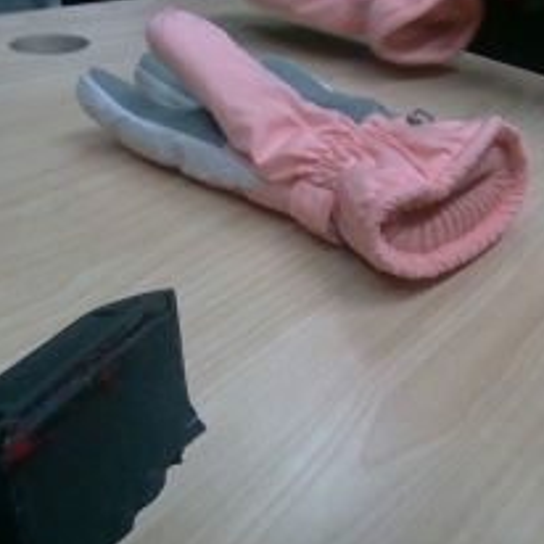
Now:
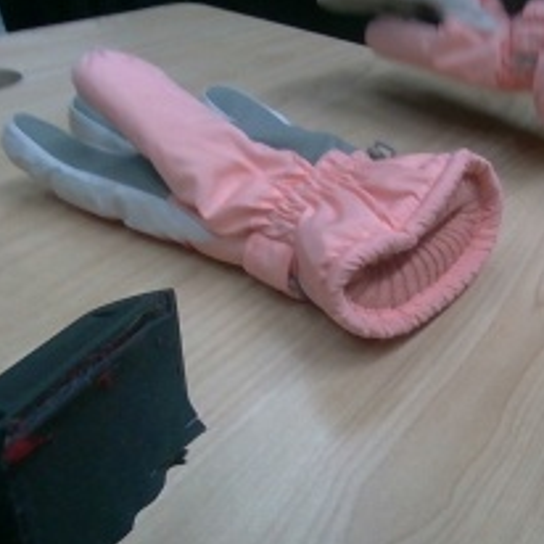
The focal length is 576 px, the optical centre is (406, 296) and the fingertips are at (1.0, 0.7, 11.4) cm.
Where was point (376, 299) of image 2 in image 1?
[407, 243]
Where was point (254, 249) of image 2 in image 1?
[300, 194]
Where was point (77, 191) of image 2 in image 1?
[141, 138]
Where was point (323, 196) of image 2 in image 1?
[365, 149]
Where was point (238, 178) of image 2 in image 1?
[289, 131]
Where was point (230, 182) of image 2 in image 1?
[281, 134]
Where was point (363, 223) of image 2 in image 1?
[400, 171]
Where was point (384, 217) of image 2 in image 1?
[420, 170]
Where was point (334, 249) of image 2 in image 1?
[373, 190]
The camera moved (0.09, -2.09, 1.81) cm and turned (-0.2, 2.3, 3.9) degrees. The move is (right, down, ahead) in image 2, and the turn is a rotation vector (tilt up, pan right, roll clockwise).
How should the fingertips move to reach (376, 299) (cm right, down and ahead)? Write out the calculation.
In image 1: (407, 243)
Lens distortion: small
Without the rotation = (407, 243) rotated by (0.2, -2.3, -3.9) degrees = (380, 242)
Disparity in y = 242 − 299 = -57 px
Pixels from centre = 242 − 296 = -54 px
Depth = (focal length × move down − pixels from centre × move ahead) / disparity = (576 × (-2.09) − (-54) × 1.81) / (-57) = (-1203.84 − (-97.74)) / (-57) = -1106.1 / (-57) = 19.4 cm
Right of the camera = (x − centre x) × depth / focal length = (376 − 406) × 19.4 / 576 = -1.0 cm
Down from the camera = (y − centre y) × depth / focal length = (299 − 296) × 19.4 / 576 = 0.1 cm
From the fingertips = (right, down, depth) − fingertips = (-1.0, 0.1, 19.4) − (1.0, 0.7, 11.4) = (-2.0, -0.6, 8.0) cm
Between the fingers? no
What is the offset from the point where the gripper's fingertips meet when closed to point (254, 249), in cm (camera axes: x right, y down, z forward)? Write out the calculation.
In image 1: (300, 194)
Lens distortion: small
Without the rotation = (300, 194) rotated by (0.2, -2.3, -3.9) degrees = (269, 199)
Disparity in y = 199 − 249 = -50 px
Pixels from centre = 199 − 296 = -97 px
Depth = (focal length × move down − pixels from centre × move ahead) / disparity = (576 × (-2.09) − (-97) × 1.81) / (-50) = (-1203.84 − (-175.57)) / (-50) = -1028.27 / (-50) = 20.6 cm
Right of the camera = (x − centre x) × depth / focal length = (254 − 406) × 20.6 / 576 = -5.4 cm
Down from the camera = (y − centre y) × depth / focal length = (249 − 296) × 20.6 / 576 = -1.7 cm
From the fingertips = (right, down, depth) − fingertips = (-5.4, -1.7, 20.6) − (1.0, 0.7, 11.4) = (-6.4, -2.4, 9.2) cm
Between the fingers? no
